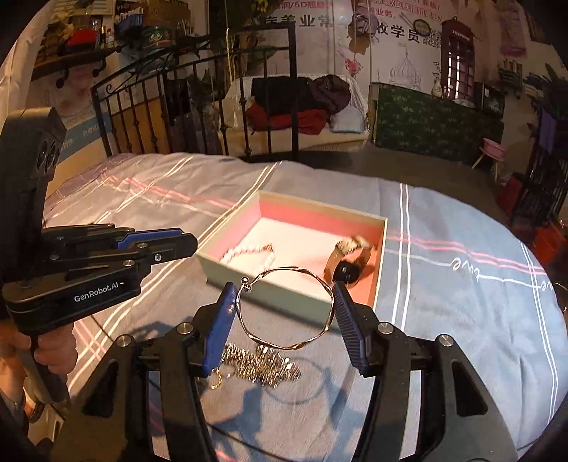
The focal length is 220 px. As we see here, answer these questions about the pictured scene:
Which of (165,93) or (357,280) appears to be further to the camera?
(165,93)

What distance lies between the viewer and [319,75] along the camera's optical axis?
5.123 ft

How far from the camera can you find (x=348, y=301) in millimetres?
94

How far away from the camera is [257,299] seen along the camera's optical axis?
234 millimetres

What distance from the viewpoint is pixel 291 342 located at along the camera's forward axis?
0.20 meters

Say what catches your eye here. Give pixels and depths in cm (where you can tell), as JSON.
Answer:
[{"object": "bedspread", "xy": [444, 302], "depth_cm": 20.7}, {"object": "thin gold bangle", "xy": [288, 309]}, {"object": "gold watch", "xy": [350, 256]}, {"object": "pearl bracelet", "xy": [249, 250]}]

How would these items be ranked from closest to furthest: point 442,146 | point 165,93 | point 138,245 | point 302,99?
point 138,245 → point 165,93 → point 302,99 → point 442,146

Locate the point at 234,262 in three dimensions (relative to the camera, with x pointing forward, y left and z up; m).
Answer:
(0.287, 0.065, -0.045)

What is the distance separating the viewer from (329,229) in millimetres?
320

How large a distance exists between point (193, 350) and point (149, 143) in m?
1.34

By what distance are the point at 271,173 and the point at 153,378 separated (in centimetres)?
44.9

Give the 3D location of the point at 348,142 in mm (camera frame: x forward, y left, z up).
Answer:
(1355, -444, 587)

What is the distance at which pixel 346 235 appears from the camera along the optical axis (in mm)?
312

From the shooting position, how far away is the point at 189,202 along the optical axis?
0.44 metres

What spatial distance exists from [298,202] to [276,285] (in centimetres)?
15.0

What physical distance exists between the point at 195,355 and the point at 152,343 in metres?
0.02

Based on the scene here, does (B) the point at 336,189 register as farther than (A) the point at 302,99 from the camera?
No

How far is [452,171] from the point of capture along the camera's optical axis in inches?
68.74
